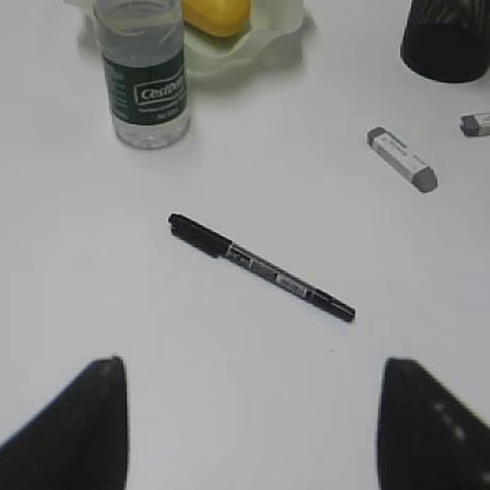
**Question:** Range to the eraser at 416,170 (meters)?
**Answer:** Its depth is about 0.493 metres.

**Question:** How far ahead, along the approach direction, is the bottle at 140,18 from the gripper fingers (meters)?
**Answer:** It's 0.353 metres.

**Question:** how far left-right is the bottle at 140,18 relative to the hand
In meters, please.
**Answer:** 0.066 metres left, roughly.

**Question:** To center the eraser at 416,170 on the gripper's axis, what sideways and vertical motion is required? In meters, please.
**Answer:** The gripper should go 0.126 metres right and 0.067 metres down.

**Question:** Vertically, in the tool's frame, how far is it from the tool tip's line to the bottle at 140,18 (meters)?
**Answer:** Roughly 0.040 metres up.

